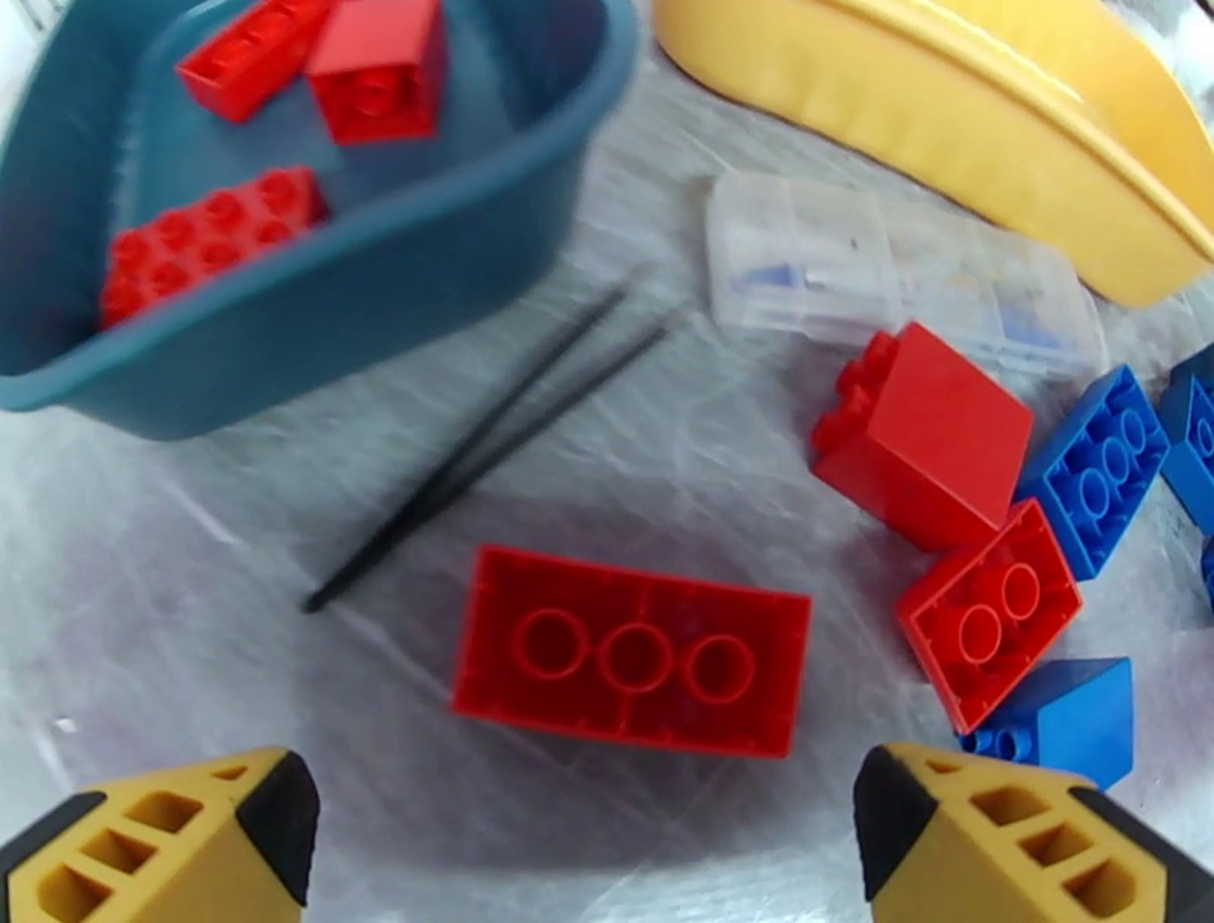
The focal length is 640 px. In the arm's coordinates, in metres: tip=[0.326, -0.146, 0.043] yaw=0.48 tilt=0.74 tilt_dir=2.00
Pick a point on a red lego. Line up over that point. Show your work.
Red lego: at (578, 648)
Going straight down, the gripper lands at: (592, 749)
Gap right in the picture ~ -0.004 m
Gap up in the picture ~ 0.022 m
Picture right, in the arm's axes = (cos(yaw), sin(yaw)) = (cos(0.48), sin(0.48)) = (0.887, 0.462)
Picture up, in the arm's axes = (-sin(yaw), cos(yaw)) = (-0.462, 0.887)
Move = gap right * picture right + gap up * picture up = -0.004 * (0.887, 0.462) + 0.022 * (-0.462, 0.887) = (-0.014, 0.018) m
Goal = tip + move = (0.326, -0.146) + (-0.014, 0.018) = (0.312, -0.128) m
Length of the move = sqrt((-0.014)**2 + 0.018**2) = 0.023 m
Lined up before moving (within 0.02 m)? 0.023 >= 0.02, so no
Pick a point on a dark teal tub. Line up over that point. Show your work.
Dark teal tub: at (386, 254)
Going straight down, the gripper lands at: (592, 749)
Gap right in the picture ~ -0.035 m
Gap up in the picture ~ 0.080 m
Picture right, in the arm's axes = (cos(yaw), sin(yaw)) = (cos(0.48), sin(0.48)) = (0.887, 0.462)
Picture up, in the arm's axes = (-sin(yaw), cos(yaw)) = (-0.462, 0.887)
Move = gap right * picture right + gap up * picture up = -0.035 * (0.887, 0.462) + 0.080 * (-0.462, 0.887) = (-0.068, 0.055) m
Goal = tip + move = (0.326, -0.146) + (-0.068, 0.055) = (0.258, -0.091) m
Length of the move = sqrt((-0.068)**2 + 0.055**2) = 0.087 m
Lined up before moving (within 0.02 m)? 0.087 >= 0.02, so no
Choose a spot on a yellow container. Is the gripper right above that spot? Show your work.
Yellow container: at (1031, 110)
Going straight down, the gripper lands at: (592, 749)
Gap right in the picture ~ 0.110 m
Gap up in the picture ~ 0.141 m
Picture right, in the arm's axes = (cos(yaw), sin(yaw)) = (cos(0.48), sin(0.48)) = (0.887, 0.462)
Picture up, in the arm's axes = (-sin(yaw), cos(yaw)) = (-0.462, 0.887)
Move = gap right * picture right + gap up * picture up = 0.110 * (0.887, 0.462) + 0.141 * (-0.462, 0.887) = (0.032, 0.176) m
Goal = tip + move = (0.326, -0.146) + (0.032, 0.176) = (0.358, 0.030) m
Length of the move = sqrt(0.032**2 + 0.176**2) = 0.179 m
Lined up (within 0.02 m)? 0.179 >= 0.02, so no
